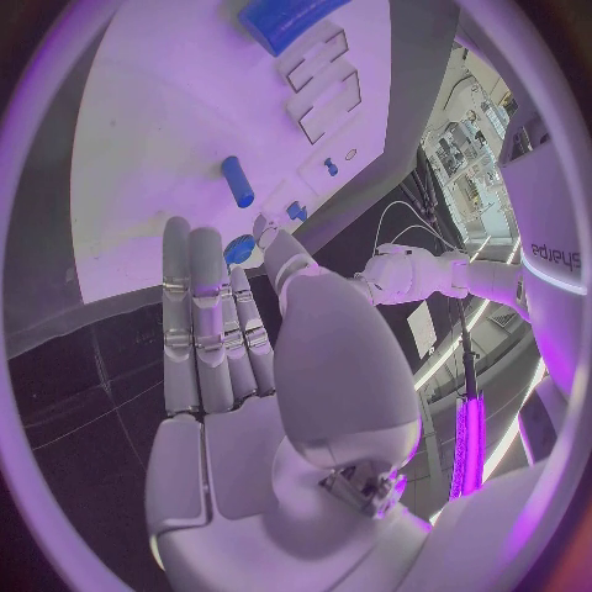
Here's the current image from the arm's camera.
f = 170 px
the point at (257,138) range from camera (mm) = 130
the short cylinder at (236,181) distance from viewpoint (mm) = 121
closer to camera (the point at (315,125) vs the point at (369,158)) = point at (315,125)
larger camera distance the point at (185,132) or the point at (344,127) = point at (344,127)
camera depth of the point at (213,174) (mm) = 134
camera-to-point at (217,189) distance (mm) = 153
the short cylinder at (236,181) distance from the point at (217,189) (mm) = 48
